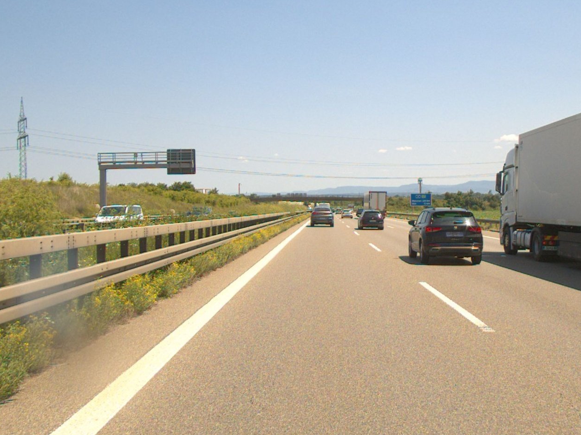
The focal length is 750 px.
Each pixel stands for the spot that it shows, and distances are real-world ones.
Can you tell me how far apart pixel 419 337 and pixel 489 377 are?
2.26 metres

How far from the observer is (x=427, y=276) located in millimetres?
17963

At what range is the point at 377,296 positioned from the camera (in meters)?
13.8

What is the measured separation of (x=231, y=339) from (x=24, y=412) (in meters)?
3.48

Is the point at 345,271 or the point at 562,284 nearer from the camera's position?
the point at 562,284

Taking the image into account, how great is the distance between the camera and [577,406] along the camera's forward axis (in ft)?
19.5

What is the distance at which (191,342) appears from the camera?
8.90m

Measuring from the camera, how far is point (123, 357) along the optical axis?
796cm

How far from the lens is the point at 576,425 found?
215 inches

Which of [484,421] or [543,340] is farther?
[543,340]

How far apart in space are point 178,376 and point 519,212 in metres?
20.4

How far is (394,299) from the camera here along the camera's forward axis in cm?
1328

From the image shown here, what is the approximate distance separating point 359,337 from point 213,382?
9.14ft

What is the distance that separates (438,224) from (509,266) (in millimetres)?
2944

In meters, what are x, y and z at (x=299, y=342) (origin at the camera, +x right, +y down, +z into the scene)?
(0.11, 1.43, 8.99)

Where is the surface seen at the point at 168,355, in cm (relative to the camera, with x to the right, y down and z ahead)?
(-129, 140, 809)

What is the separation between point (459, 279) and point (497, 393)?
10.9m

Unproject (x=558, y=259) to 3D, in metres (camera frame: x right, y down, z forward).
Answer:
(7.89, 1.19, 21.63)

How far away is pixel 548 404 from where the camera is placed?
613 cm

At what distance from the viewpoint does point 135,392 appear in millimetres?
6488

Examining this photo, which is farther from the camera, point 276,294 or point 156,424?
point 276,294

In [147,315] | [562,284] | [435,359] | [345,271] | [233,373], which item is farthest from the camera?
[345,271]

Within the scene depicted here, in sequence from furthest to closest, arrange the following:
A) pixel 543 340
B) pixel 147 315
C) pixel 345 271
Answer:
pixel 345 271 > pixel 147 315 > pixel 543 340
